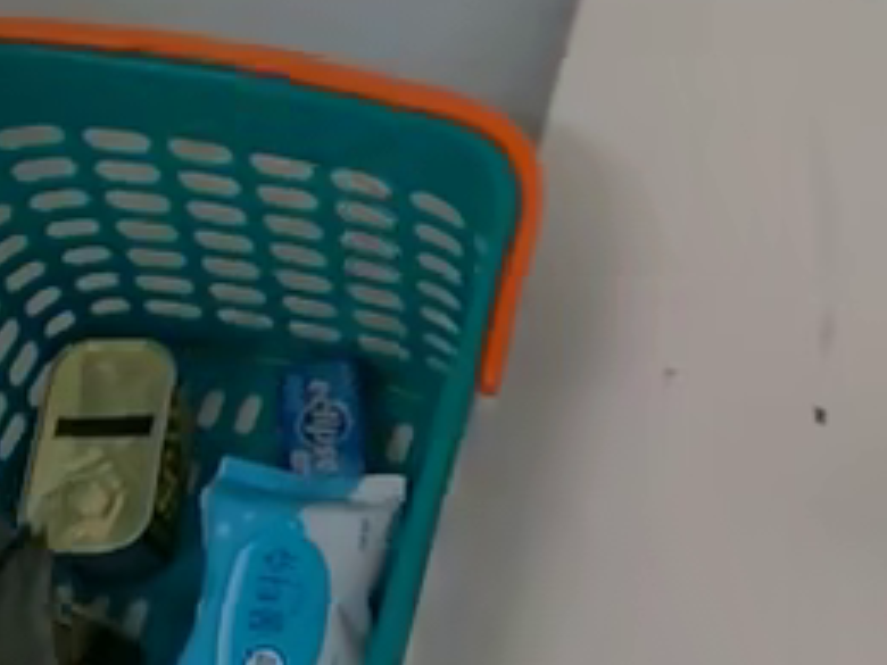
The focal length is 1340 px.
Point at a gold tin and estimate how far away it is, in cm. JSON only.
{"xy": [110, 445], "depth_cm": 57.3}
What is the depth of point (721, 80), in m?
0.56
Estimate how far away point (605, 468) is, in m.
0.48
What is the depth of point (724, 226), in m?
0.53
